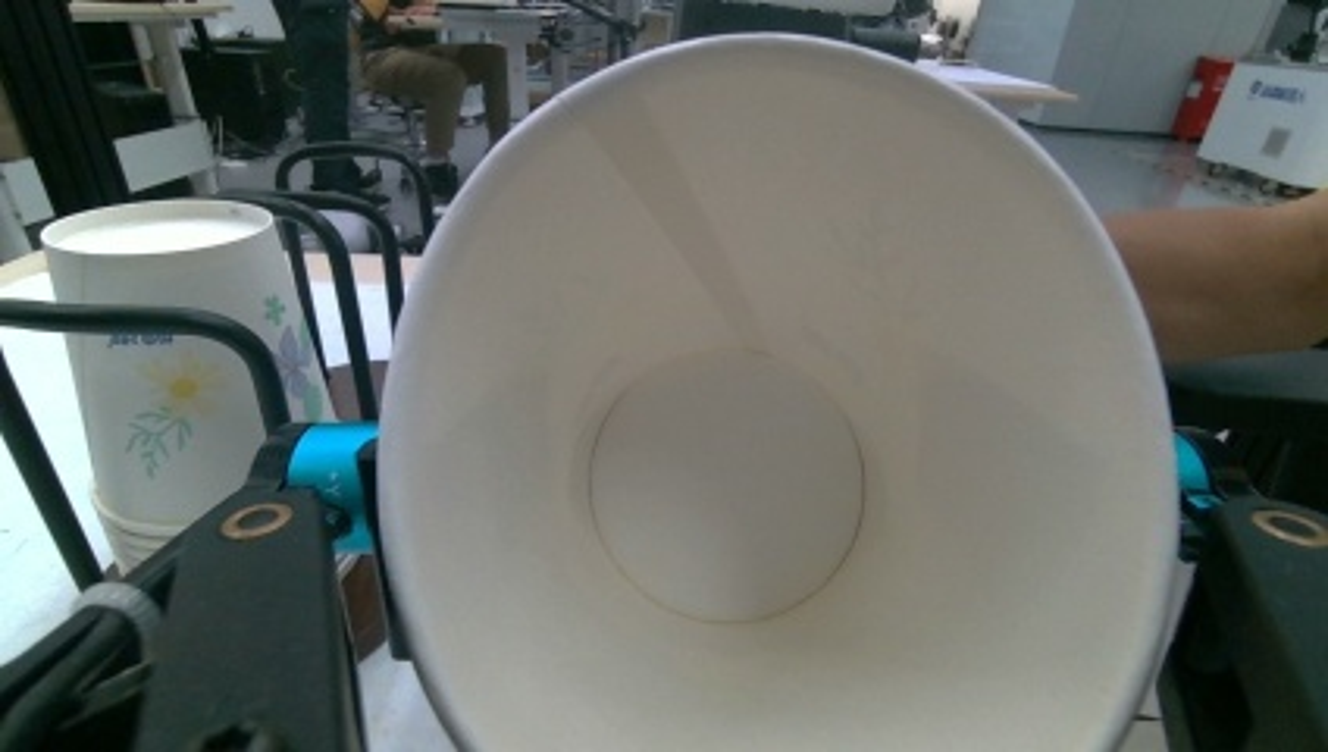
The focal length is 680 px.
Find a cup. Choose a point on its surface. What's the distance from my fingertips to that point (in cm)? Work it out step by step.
Where the fingertips would meet: at (722, 421), depth ≈ 11.4 cm
Cup: at (753, 390), depth ≈ 10.8 cm
Forward = object depth - fingertip depth = 10.8 - 11.4 = -0.6 cm
Right of the fingertips ≈ 0.5 cm
Down from the fingertips ≈ -0.5 cm
Total distance = √(forward² + right² + down²) = √((-0.6)² + 0.5² + (-0.5)²) = 0.9 cm
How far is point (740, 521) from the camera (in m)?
0.104
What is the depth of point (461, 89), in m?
2.811
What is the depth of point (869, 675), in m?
0.083
